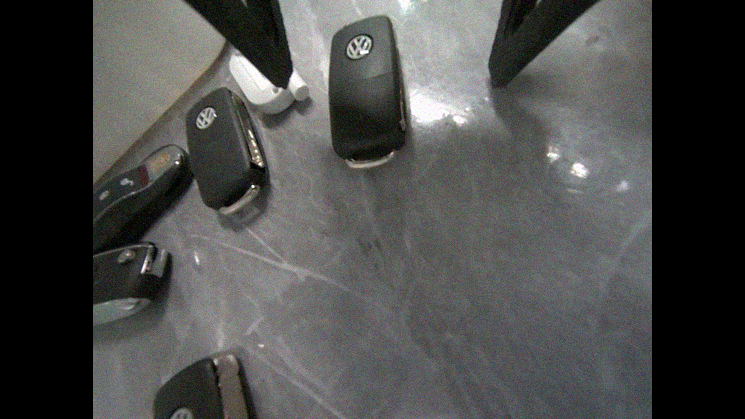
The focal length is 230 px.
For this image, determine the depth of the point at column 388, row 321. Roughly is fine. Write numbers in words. Nine centimetres
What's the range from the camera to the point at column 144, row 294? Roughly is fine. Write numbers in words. Twelve centimetres
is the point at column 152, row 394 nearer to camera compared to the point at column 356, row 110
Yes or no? No
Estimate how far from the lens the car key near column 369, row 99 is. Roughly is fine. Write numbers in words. Ten centimetres
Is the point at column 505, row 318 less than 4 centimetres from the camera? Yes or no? No
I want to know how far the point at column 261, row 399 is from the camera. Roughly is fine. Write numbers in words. Ten centimetres
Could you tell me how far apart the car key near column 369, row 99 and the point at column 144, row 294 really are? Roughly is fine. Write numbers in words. Fourteen centimetres
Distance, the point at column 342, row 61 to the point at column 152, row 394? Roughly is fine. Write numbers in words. Eighteen centimetres
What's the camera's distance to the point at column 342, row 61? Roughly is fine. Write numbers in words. Eleven centimetres
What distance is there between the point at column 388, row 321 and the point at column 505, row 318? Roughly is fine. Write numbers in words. Four centimetres
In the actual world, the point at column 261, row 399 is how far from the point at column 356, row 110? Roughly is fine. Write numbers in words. Twelve centimetres
